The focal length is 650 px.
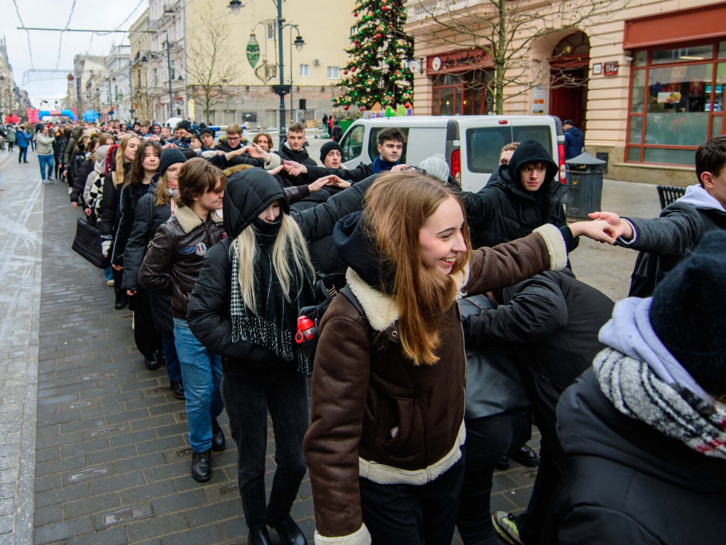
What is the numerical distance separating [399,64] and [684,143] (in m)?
16.0

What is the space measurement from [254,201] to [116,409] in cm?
304

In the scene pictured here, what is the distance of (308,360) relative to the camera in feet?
9.47

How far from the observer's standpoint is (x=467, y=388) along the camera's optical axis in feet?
8.68

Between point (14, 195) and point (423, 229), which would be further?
point (14, 195)

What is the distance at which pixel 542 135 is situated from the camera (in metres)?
10.3

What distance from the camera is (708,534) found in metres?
1.27

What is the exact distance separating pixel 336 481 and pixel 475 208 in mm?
2865

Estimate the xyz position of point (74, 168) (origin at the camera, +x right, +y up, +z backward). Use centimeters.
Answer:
(-630, 227, -1414)

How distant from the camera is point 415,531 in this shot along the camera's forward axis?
2.28 m

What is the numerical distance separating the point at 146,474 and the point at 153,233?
6.42 ft

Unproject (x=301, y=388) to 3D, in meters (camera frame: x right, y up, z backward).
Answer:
(-0.33, -0.62, -3.48)

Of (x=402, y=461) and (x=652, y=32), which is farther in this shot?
(x=652, y=32)

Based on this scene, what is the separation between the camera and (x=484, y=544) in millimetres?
2855

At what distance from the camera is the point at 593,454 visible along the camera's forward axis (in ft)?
4.52

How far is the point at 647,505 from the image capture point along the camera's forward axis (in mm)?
1289

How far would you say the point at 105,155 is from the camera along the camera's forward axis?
8.69 m

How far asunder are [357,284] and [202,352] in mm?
2348

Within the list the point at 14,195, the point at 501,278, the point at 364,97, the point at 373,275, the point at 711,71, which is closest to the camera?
the point at 373,275

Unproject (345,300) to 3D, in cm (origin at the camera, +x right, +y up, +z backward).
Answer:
(-5, -9, -209)

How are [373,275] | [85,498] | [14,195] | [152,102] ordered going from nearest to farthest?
[373,275], [85,498], [14,195], [152,102]

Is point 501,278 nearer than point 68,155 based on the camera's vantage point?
Yes

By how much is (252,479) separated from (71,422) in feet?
7.91
